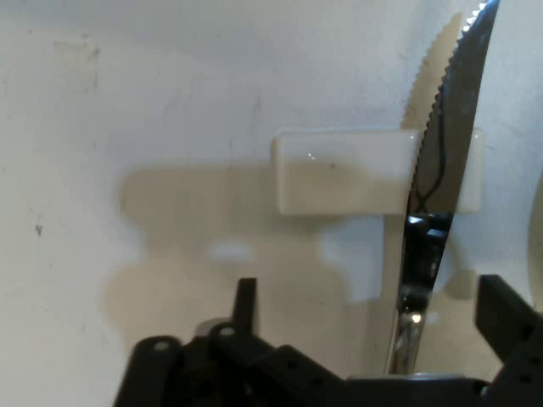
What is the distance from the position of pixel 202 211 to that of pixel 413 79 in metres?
0.10

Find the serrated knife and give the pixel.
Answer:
[440,169]

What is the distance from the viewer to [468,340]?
0.21 m

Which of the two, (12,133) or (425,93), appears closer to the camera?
(425,93)

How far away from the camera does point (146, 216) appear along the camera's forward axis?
0.721 ft

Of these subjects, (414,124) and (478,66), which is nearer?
(478,66)

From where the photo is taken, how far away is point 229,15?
207mm

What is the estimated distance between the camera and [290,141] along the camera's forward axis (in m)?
0.20

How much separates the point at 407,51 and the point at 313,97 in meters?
0.04

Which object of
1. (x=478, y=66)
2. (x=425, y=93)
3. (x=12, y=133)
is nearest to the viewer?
(x=478, y=66)

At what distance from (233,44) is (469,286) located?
136 mm

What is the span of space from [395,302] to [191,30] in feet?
0.46

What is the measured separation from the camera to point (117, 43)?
214 millimetres

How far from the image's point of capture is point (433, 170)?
0.621 ft

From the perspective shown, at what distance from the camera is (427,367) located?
213mm

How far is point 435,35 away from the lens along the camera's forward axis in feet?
0.65

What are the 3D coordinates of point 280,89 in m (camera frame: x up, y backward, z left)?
(0.046, -0.208, -0.003)

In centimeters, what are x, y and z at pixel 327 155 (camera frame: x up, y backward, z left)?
(1.9, -20.0, -2.1)
